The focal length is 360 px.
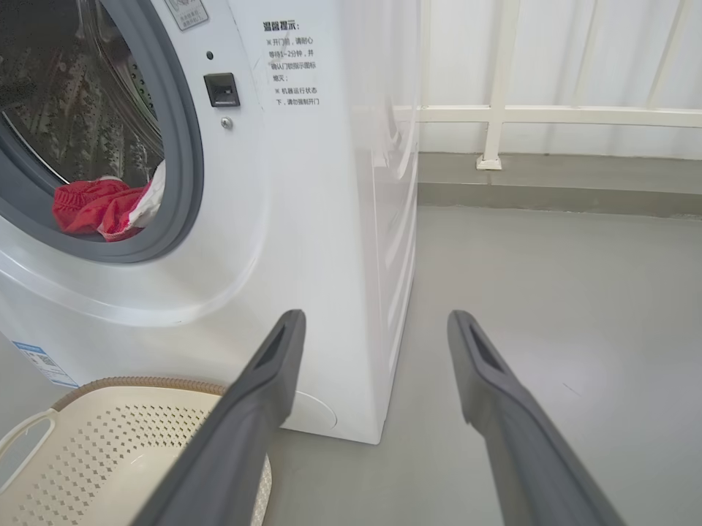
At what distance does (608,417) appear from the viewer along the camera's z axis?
476mm

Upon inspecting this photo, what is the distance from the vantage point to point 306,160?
0.790 ft

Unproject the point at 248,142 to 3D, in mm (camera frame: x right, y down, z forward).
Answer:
(-75, -88, 262)

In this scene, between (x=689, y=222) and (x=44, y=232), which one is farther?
(x=689, y=222)

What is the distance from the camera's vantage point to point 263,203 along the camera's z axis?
11.16 inches

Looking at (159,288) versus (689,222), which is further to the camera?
(689,222)

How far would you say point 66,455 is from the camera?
0.438 meters

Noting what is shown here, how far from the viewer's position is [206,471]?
58mm

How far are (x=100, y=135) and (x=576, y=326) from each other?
0.869 metres

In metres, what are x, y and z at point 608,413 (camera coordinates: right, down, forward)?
(0.362, 0.212, 0.483)

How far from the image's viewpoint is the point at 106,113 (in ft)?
1.973

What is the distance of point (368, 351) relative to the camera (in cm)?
34.6

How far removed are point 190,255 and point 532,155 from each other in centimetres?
103.1

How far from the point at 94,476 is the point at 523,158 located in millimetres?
1188

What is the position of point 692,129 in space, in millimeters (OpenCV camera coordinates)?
(933, -366, 907)

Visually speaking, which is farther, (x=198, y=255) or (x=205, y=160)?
(x=198, y=255)

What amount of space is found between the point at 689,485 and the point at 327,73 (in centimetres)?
59.9

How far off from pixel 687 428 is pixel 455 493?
333mm

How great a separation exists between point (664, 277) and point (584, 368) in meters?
0.322

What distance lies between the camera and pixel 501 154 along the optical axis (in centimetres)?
106.2

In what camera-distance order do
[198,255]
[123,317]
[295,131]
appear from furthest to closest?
[123,317], [198,255], [295,131]

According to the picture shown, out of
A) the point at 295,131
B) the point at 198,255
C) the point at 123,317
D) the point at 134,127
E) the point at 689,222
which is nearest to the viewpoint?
the point at 295,131

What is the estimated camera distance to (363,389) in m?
0.386
